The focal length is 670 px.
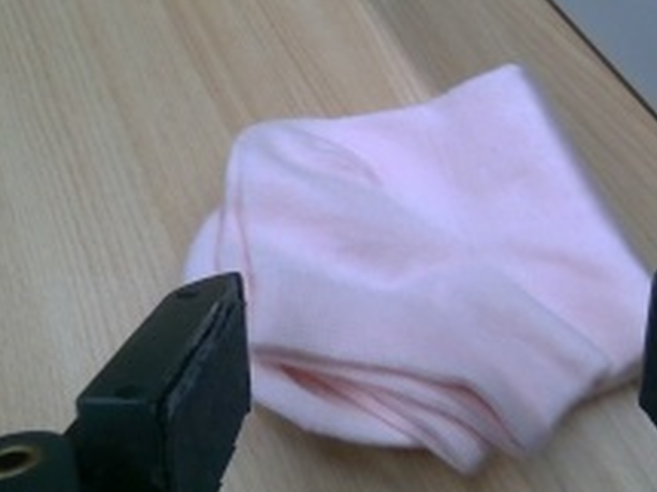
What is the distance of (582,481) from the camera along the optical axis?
135 mm

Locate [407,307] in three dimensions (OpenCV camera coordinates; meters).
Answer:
(0.017, 0.013, 0.140)

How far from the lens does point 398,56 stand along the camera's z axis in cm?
20.5

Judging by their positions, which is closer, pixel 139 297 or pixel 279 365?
pixel 279 365

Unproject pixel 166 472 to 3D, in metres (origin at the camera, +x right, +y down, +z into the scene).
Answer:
(-0.016, 0.023, 0.068)

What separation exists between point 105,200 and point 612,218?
0.130 metres

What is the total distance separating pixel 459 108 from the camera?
16.9 centimetres

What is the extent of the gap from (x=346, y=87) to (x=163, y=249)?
7.2 centimetres

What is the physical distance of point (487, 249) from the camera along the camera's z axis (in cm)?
15.2

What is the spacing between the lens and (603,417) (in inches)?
5.57

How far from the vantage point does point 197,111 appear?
199 millimetres

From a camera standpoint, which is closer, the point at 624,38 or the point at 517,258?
the point at 517,258

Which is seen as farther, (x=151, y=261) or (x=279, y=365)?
(x=151, y=261)

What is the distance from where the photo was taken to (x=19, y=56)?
217 millimetres

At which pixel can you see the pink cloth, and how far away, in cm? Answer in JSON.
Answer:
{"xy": [432, 307], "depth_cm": 14.1}

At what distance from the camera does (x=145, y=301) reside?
6.55 inches

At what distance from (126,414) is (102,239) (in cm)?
11.8

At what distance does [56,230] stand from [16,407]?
48mm
